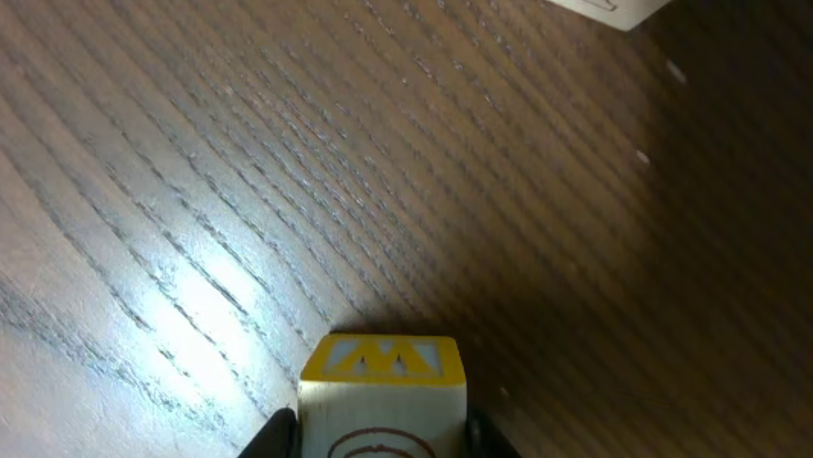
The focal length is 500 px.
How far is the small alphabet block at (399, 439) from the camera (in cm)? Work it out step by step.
True size ≈ 2.8 cm
Edge pixels: (301, 436), (462, 442)
Size in the image = √((462 − 301)² + (442 − 436)²) = 161 px
Distance = focal length × true size ÷ size in the image = 500 × 2.8 ÷ 161 = 8.7 cm
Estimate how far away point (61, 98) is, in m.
0.113
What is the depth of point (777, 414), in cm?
10.8
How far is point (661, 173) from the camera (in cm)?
10.3
